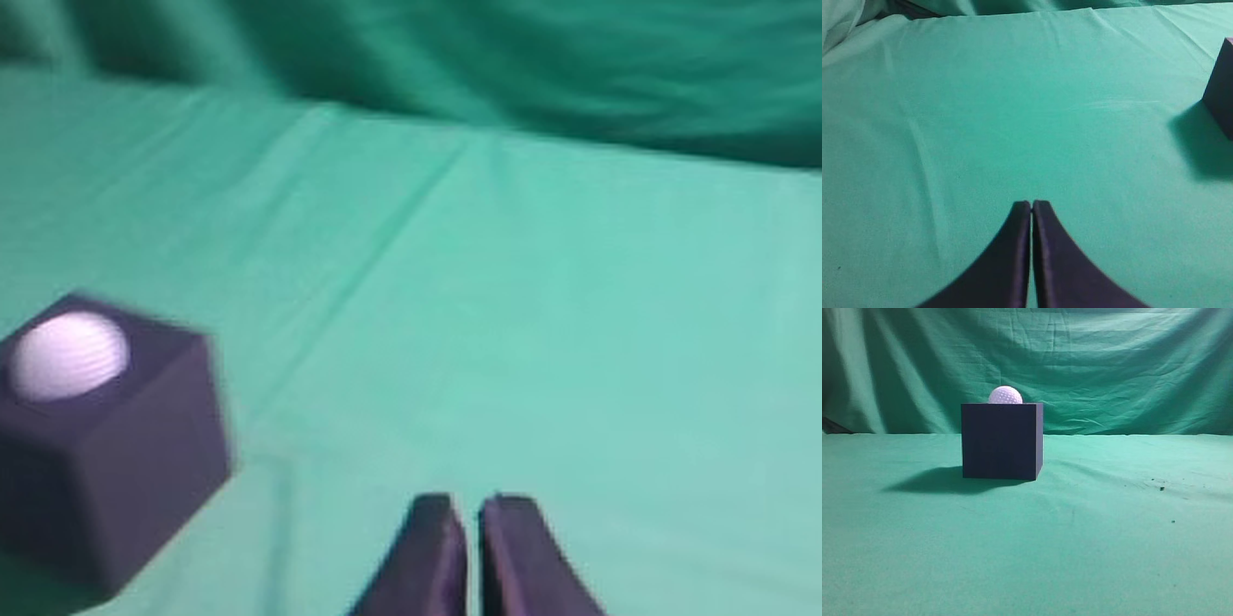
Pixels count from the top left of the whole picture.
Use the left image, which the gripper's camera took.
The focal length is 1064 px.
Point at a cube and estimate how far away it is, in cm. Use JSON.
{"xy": [90, 442], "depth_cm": 40.6}
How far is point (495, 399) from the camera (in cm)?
53.8
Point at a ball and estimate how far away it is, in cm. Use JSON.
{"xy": [68, 360], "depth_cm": 43.1}
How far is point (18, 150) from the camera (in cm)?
80.4
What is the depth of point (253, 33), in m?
0.86
